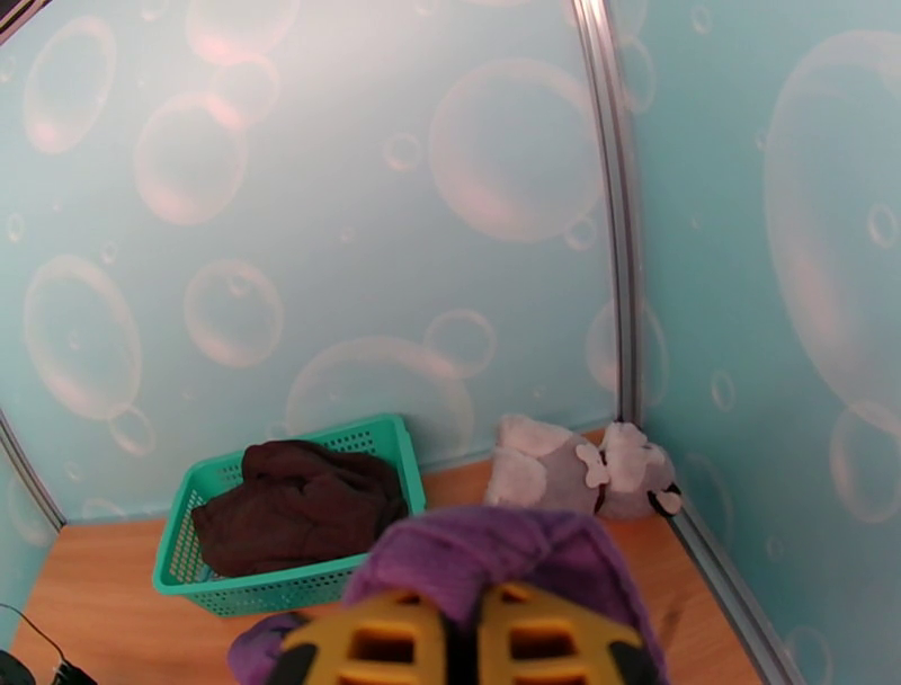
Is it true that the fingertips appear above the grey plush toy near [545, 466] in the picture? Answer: No.
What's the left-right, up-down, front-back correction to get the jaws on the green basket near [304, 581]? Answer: Go 17.2 centimeters to the left, 33.6 centimeters down and 22.7 centimeters forward.
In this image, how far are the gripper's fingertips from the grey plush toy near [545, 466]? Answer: 43.0 centimeters away.
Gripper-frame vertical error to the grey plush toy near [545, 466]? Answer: The gripper's vertical error to the grey plush toy near [545, 466], expressed in its own frame, is 25.5 centimeters down.
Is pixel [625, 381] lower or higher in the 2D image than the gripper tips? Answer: Pixel [625, 381] is higher in the 2D image.
